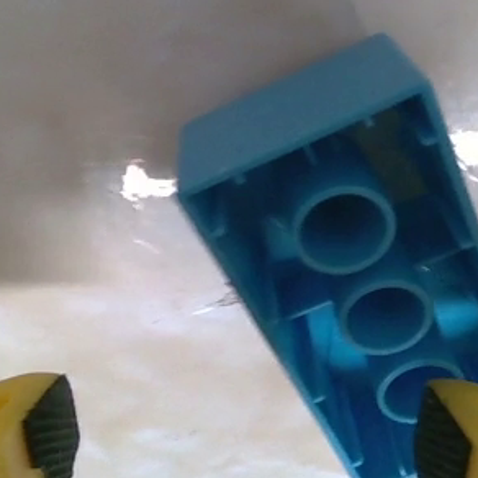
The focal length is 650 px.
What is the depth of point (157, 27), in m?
0.089
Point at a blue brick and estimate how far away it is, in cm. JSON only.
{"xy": [321, 190], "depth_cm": 7.7}
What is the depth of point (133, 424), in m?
0.127
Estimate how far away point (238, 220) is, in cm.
8.5
